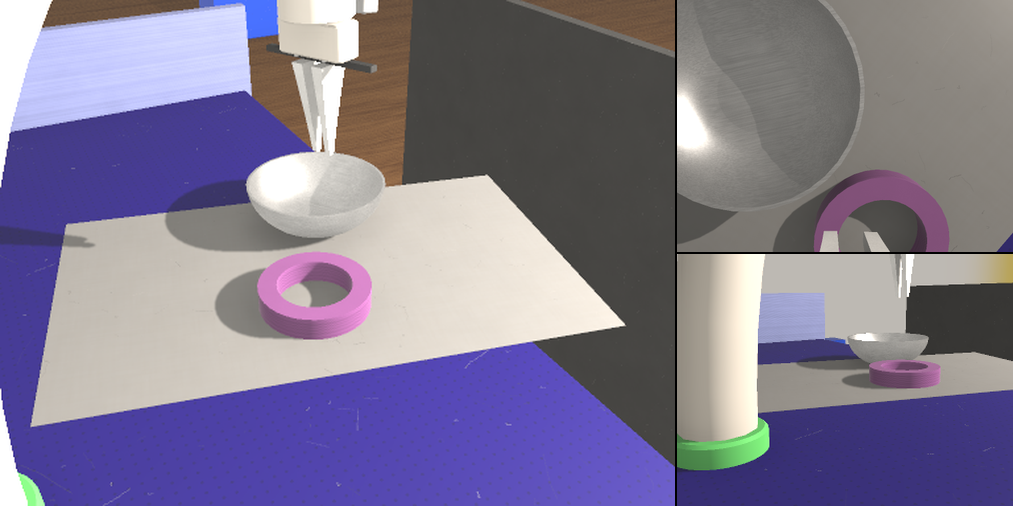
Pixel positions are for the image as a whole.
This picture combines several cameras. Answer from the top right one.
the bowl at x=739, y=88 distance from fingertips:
16.3 centimeters
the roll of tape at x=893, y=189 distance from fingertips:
11.9 centimeters
